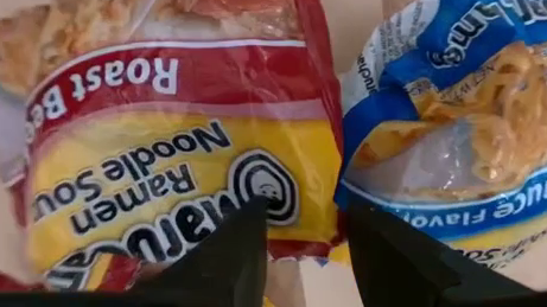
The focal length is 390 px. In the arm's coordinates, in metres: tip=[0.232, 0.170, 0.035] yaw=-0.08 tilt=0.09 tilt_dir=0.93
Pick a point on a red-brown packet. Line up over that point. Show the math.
Red-brown packet: at (290, 212)
Going straight down, the gripper lands at: (311, 208)
Error right in the picture ≈ -0.007 m
Error up in the picture ≈ 0.004 m
Picture right, in the arm's axes = (cos(yaw), sin(yaw)) = (cos(-0.08), sin(-0.08)) = (0.997, -0.080)
Picture up, in the arm's axes = (-sin(yaw), cos(yaw)) = (0.080, 0.997)
Move = error right × picture right + error up × picture up = -0.007 × (0.997, -0.080) + 0.004 × (0.080, 0.997) = (-0.007, 0.005) m
Goal = tip + move = (0.232, 0.170) + (-0.007, 0.005) = (0.225, 0.175) m
Distance to move = √((-0.007)² + 0.005²) = 0.009 m
Lined up before moving (within 0.02 m)? 0.009 < 0.02, so yes
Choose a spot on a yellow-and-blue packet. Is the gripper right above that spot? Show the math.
Yellow-and-blue packet: at (491, 106)
Going straight down, the gripper lands at: (311, 208)
Error right in the picture ≈ 0.048 m
Error up in the picture ≈ 0.029 m
Picture right, in the arm's axes = (cos(yaw), sin(yaw)) = (cos(-0.08), sin(-0.08)) = (0.997, -0.080)
Picture up, in the arm's axes = (-sin(yaw), cos(yaw)) = (0.080, 0.997)
Move = error right × picture right + error up × picture up = 0.048 × (0.997, -0.080) + 0.029 × (0.080, 0.997) = (0.050, 0.025) m
Goal = tip + move = (0.232, 0.170) + (0.050, 0.025) = (0.282, 0.195) m
Distance to move = √(0.050² + 0.025²) = 0.056 m
Lined up (within 0.02 m)? 0.056 ≥ 0.02, so no
